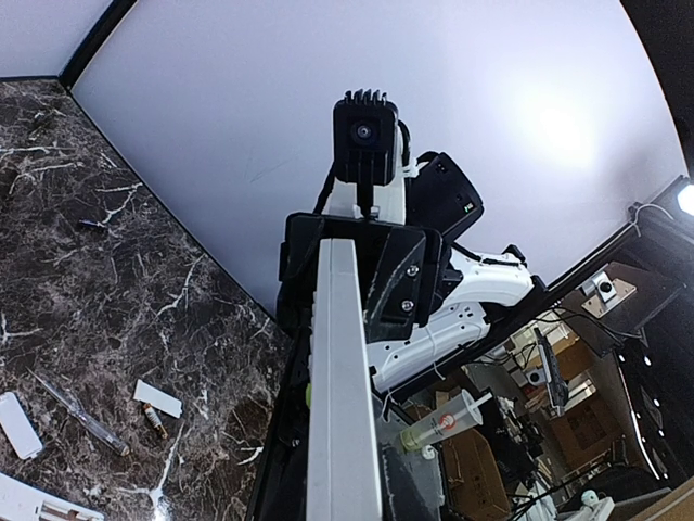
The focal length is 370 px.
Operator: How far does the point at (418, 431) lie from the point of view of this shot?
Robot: The camera is 77.3cm from the point at (418, 431).
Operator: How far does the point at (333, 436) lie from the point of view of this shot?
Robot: The camera is 7.6cm from the point at (333, 436).
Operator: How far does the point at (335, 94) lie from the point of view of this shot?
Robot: The camera is 59.3cm from the point at (335, 94).
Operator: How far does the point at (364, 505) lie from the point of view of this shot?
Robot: The camera is 6.1cm from the point at (364, 505).
